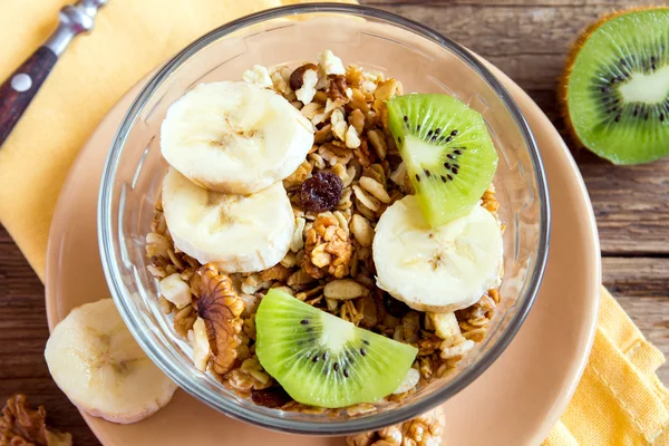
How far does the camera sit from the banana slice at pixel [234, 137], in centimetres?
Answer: 28.1 centimetres
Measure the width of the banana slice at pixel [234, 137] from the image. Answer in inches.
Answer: 1.1 inches
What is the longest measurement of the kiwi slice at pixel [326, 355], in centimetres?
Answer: 4.0 centimetres
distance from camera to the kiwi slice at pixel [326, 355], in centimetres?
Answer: 27.2 centimetres
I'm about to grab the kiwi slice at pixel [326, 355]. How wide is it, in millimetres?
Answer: 23 millimetres
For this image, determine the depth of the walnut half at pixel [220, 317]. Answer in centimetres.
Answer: 26.8 centimetres
